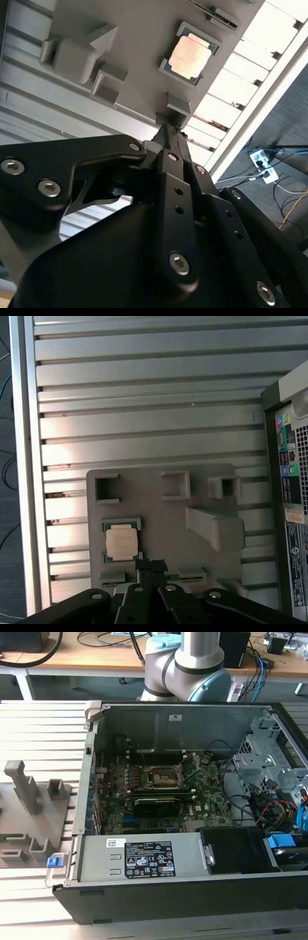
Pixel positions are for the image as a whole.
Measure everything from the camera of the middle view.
* **the point at (280, 436) minus the point at (201, 530) depth:** 7 centimetres.
* **camera range to the cpu at (121, 542):** 34 centimetres.
* **the slatted metal table at (148, 393) depth from viewpoint:** 38 centimetres.
* **the point at (256, 500) depth estimate:** 39 centimetres.
* **the point at (197, 494) depth:** 37 centimetres.
* **d(the cpu at (121, 542), the slatted metal table at (148, 393)):** 22 centimetres.
